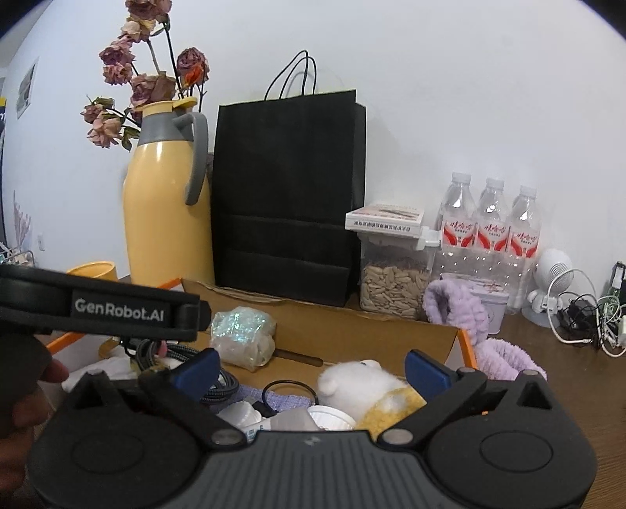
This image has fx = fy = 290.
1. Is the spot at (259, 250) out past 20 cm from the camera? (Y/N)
Y.
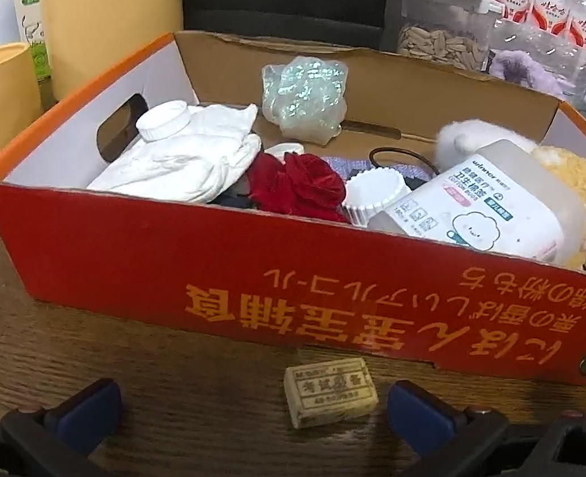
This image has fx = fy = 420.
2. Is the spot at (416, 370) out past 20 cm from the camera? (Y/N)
N.
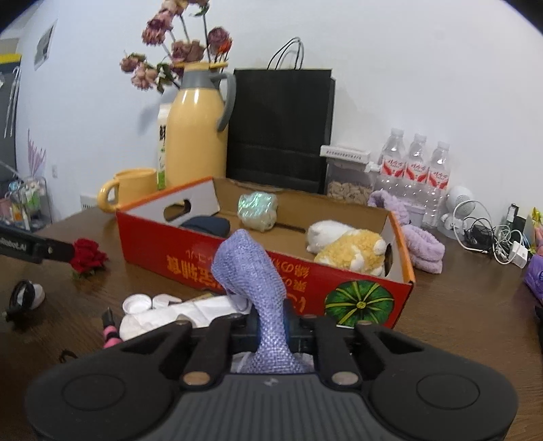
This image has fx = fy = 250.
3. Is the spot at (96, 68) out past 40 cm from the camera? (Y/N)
Y.
